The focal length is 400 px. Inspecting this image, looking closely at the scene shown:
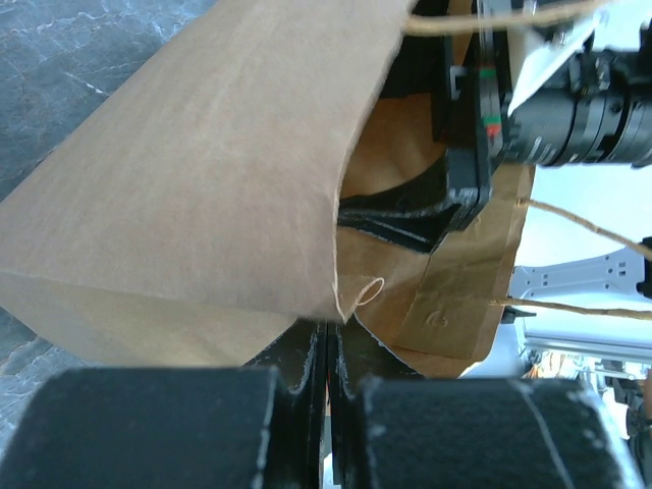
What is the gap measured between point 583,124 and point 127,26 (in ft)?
1.243

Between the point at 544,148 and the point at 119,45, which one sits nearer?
the point at 544,148

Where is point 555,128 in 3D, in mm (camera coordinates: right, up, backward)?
(107, 56, -190)

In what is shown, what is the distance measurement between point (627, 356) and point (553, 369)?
0.221 metres

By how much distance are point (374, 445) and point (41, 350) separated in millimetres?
362

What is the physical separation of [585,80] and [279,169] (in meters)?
0.155

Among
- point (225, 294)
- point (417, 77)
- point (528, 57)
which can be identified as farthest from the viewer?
point (417, 77)

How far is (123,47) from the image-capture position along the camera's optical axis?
0.357 m

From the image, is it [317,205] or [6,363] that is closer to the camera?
[317,205]

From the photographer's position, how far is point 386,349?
8.9cm

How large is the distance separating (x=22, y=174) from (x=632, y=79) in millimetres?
394

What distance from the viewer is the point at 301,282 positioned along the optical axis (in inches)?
4.48

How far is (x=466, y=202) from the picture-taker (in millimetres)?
161

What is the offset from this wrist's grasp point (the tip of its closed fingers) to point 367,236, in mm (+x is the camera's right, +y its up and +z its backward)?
(24, 24, -101)

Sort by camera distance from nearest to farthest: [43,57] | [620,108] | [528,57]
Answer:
[528,57]
[620,108]
[43,57]

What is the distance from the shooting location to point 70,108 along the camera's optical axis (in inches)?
12.83

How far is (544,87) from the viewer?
185 millimetres

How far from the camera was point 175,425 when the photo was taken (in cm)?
3.1

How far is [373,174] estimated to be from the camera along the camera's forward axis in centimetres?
26.5

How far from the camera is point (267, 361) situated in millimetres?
81

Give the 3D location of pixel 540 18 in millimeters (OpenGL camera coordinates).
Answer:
(70, 76, -132)

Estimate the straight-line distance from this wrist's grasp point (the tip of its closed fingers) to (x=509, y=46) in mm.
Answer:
126

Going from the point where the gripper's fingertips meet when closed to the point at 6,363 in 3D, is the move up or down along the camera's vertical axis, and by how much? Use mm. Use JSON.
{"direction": "down", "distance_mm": 67}

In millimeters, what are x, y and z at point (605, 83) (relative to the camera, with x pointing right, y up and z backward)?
(126, 75, -182)

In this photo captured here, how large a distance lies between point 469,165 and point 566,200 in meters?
0.801

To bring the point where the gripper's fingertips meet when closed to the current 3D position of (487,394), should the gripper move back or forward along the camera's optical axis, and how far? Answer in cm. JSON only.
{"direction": "back", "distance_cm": 11.7}

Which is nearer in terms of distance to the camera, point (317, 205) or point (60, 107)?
point (317, 205)
